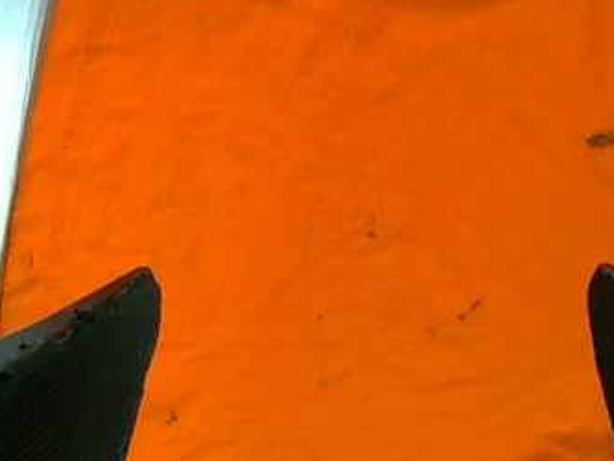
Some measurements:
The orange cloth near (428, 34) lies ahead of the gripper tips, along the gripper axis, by 6 inches.
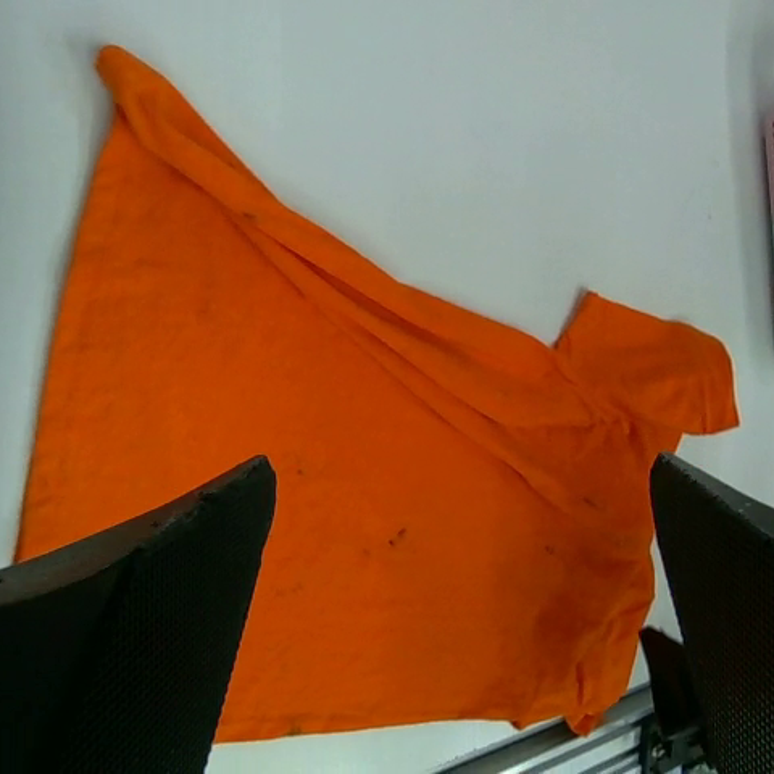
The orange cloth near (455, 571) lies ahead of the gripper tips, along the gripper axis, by 5 inches.
